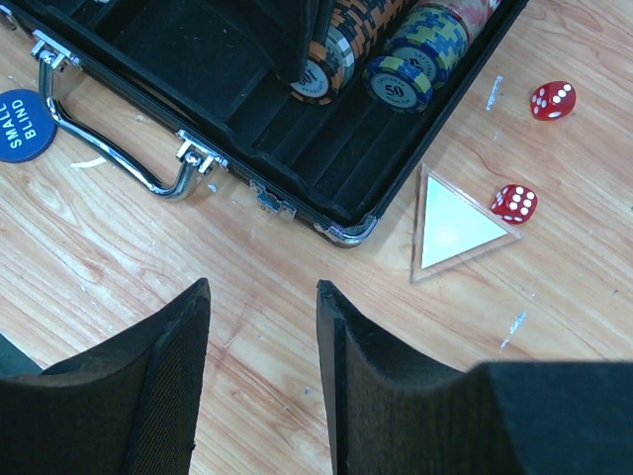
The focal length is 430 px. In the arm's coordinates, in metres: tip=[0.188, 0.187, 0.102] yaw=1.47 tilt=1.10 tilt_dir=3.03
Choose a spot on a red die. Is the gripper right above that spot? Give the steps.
Red die: at (514, 203)
Where the gripper would land: (268, 308)
Error right in the image ≈ 0.137 m
Error up in the image ≈ 0.056 m
Image right, in the arm's axes = (cos(yaw), sin(yaw)) = (cos(1.47), sin(1.47)) = (0.101, 0.995)
Image up, in the arm's axes = (-sin(yaw), cos(yaw)) = (-0.995, 0.101)
Move = error right × image right + error up × image up = 0.137 × (0.101, 0.995) + 0.056 × (-0.995, 0.101) = (-0.042, 0.142) m
Goal = tip + move = (0.188, 0.187) + (-0.042, 0.142) = (0.146, 0.329) m
Length of the move = √((-0.042)² + 0.142²) = 0.148 m
Lined up (within 0.02 m)? 0.148 ≥ 0.02, so no
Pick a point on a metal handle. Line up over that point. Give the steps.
Metal handle: at (53, 58)
Where the gripper would land: (268, 308)
Error right in the image ≈ -0.120 m
Error up in the image ≈ 0.135 m
Image right, in the arm's axes = (cos(yaw), sin(yaw)) = (cos(1.47), sin(1.47)) = (0.101, 0.995)
Image up, in the arm's axes = (-sin(yaw), cos(yaw)) = (-0.995, 0.101)
Move = error right × image right + error up × image up = -0.120 × (0.101, 0.995) + 0.135 × (-0.995, 0.101) = (-0.146, -0.106) m
Goal = tip + move = (0.188, 0.187) + (-0.146, -0.106) = (0.042, 0.081) m
Length of the move = √((-0.146)² + (-0.106)²) = 0.180 m
Already lined up (within 0.02 m)? 0.180 ≥ 0.02, so no
